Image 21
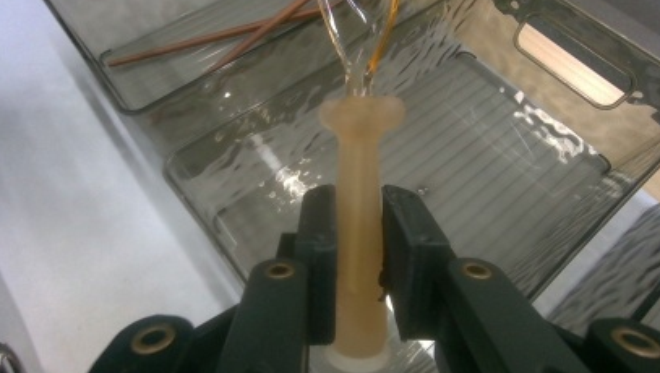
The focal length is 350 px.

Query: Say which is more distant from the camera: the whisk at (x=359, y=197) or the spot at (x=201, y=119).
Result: The spot at (x=201, y=119).
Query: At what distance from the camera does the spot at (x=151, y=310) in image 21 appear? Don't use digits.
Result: Two hundred eleven millimetres.
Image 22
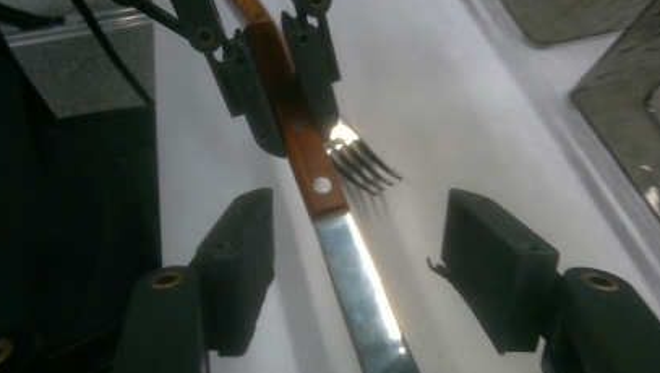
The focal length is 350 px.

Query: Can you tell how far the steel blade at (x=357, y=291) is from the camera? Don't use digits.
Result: One hundred four millimetres.
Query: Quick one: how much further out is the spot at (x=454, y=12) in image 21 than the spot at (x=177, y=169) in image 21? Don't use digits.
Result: Eighty-seven millimetres.
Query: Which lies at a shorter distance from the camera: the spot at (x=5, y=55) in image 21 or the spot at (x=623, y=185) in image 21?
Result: The spot at (x=623, y=185) in image 21.
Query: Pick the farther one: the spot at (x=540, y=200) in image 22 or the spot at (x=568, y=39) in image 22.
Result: The spot at (x=568, y=39) in image 22.
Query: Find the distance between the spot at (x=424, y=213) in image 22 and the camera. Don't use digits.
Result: One hundred seventy-nine millimetres.
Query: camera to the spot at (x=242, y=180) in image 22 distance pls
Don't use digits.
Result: One hundred eighty-four millimetres.
